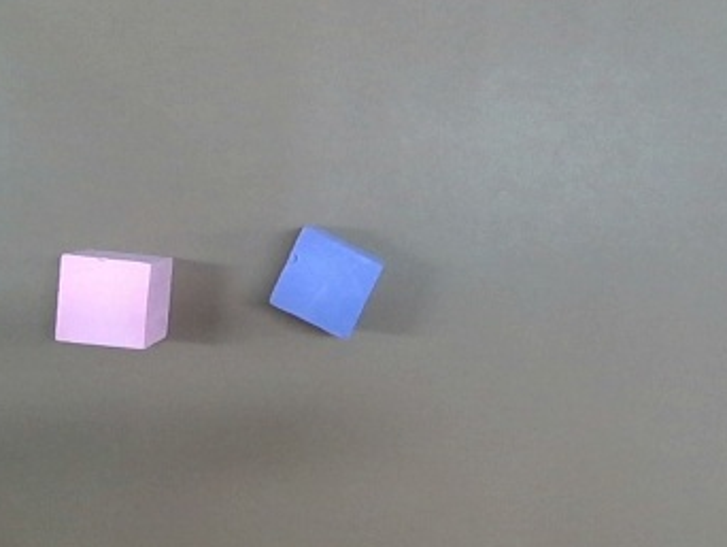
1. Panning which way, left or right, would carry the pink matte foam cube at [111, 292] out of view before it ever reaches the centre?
right
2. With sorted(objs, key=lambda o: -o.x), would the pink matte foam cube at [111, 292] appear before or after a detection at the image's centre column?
after
